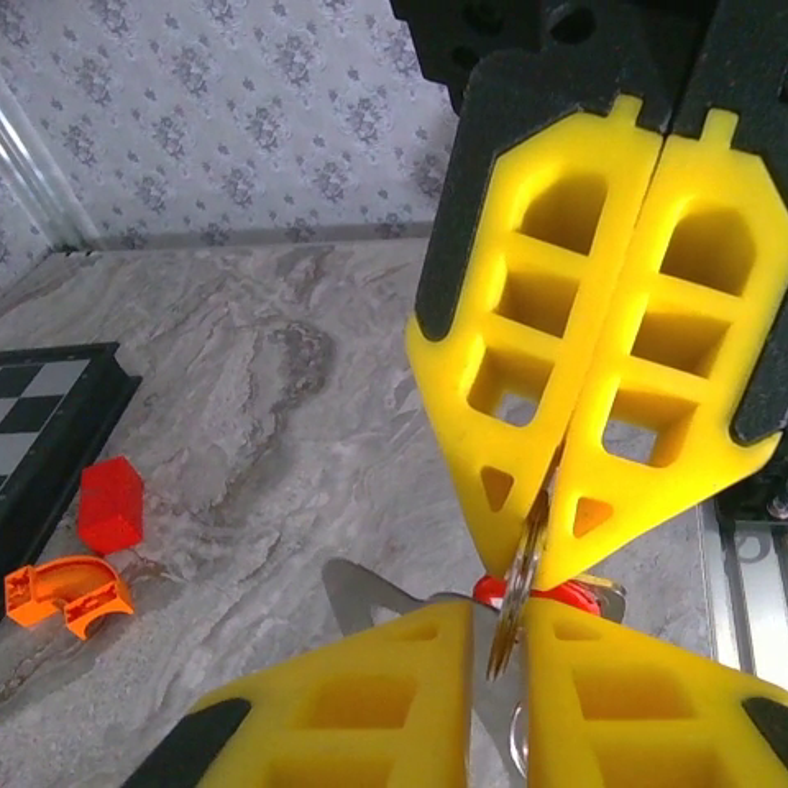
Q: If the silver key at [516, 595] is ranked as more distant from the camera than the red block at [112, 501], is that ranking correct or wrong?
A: wrong
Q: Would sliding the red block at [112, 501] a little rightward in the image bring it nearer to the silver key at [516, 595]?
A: yes
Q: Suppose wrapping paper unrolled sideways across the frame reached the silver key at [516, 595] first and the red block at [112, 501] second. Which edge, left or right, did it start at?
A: right
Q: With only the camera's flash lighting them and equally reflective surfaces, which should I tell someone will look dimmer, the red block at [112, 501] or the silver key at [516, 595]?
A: the red block
